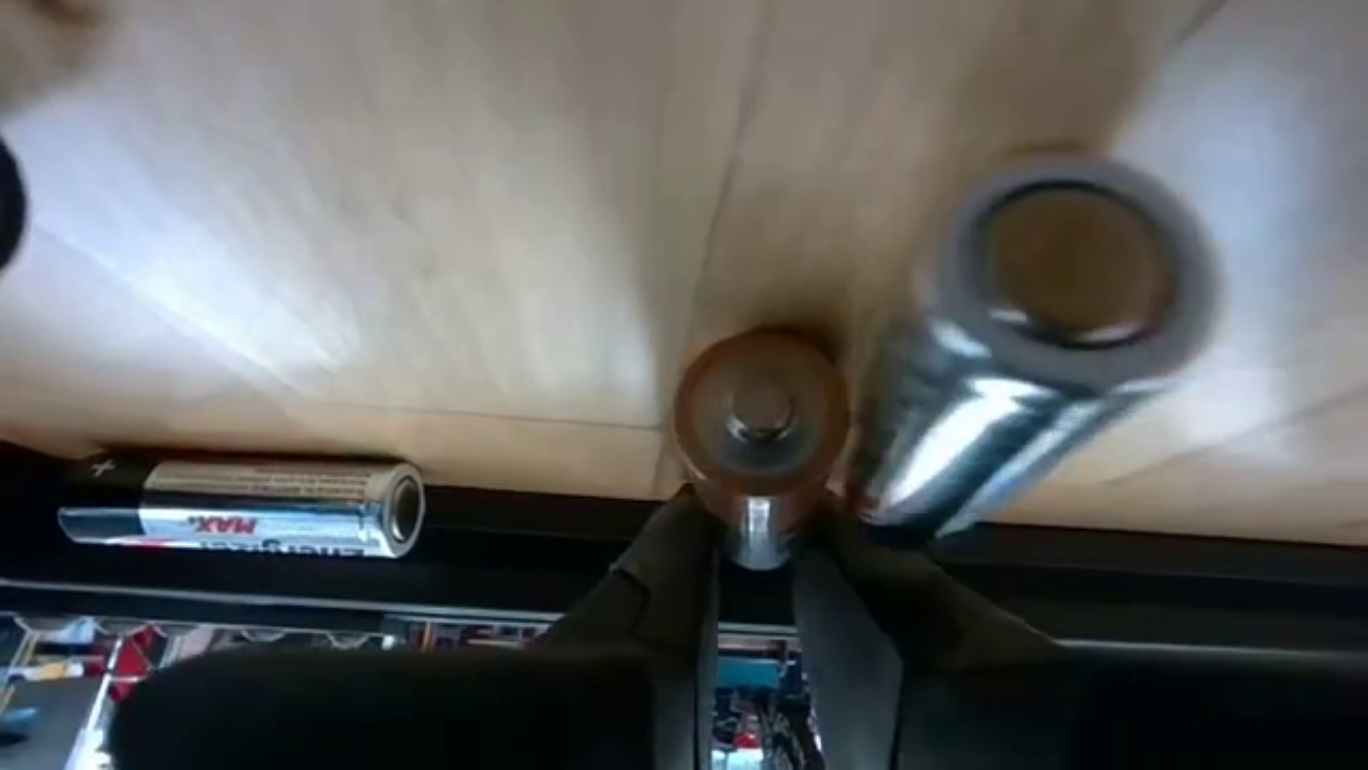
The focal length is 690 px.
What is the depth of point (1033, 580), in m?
0.13
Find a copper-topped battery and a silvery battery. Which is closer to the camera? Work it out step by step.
Copper-topped battery: pixel (762, 413), depth: about 6.7 cm
Silvery battery: pixel (325, 510), depth: about 9.7 cm
Comparison: 6.7 < 9.7
Answer: copper-topped battery
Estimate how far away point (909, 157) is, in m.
0.04
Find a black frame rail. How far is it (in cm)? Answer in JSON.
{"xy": [516, 552], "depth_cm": 12.0}
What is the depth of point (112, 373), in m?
0.08
